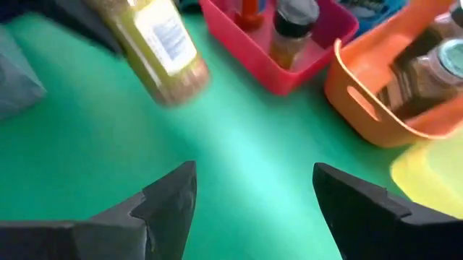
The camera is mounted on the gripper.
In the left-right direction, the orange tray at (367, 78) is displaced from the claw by 175 mm to the right.
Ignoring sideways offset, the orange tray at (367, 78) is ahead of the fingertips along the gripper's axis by 240 mm.
